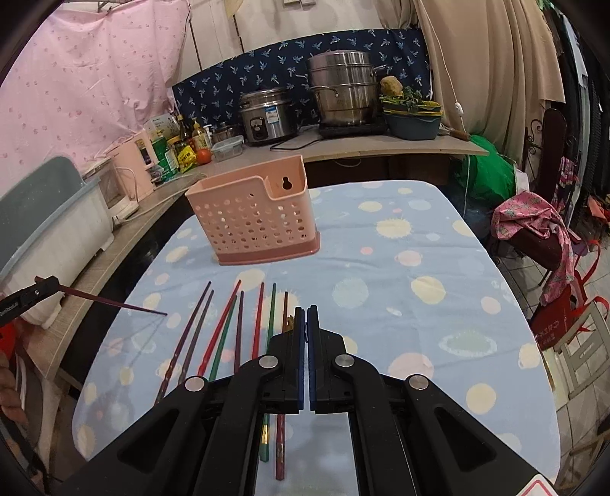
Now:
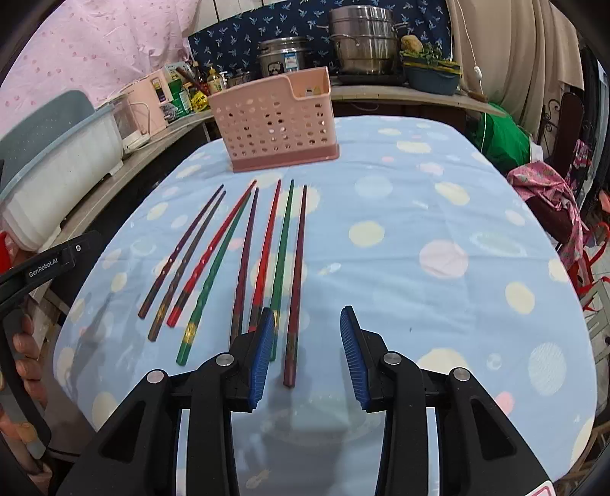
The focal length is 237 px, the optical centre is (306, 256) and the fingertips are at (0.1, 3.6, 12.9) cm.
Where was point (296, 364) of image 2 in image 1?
[284, 464]
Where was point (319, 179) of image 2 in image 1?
[299, 282]
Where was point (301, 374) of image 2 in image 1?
[289, 471]
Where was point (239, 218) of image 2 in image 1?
[228, 326]
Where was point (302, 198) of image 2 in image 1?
[283, 307]
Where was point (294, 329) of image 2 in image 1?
[281, 439]
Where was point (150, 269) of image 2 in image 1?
[154, 370]
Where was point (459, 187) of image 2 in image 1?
[436, 279]
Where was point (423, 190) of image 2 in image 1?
[399, 292]
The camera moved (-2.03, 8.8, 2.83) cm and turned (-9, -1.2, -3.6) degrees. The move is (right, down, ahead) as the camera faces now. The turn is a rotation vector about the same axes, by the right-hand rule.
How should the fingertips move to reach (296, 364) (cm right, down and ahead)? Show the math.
Match in image 1: (284, 464)
Lens distortion: too large to triangulate
Depth: about 15.4 cm
Right of the camera: about -0.7 cm
Down from the camera: about 7.6 cm
From the fingertips = (right, down, depth) - fingertips = (-0.7, 7.6, 15.4) - (0.1, 3.6, 12.9) = (-0.8, 4.0, 2.5) cm
Would the fingertips close on that exact spot? no
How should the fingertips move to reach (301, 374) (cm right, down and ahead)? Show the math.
Match in image 1: (289, 471)
Lens distortion: too large to triangulate
Depth: about 14.8 cm
Right of the camera: about -0.3 cm
Down from the camera: about 8.1 cm
From the fingertips = (right, down, depth) - fingertips = (-0.3, 8.1, 14.8) - (0.1, 3.6, 12.9) = (-0.4, 4.5, 1.9) cm
Would the fingertips close on that exact spot? no
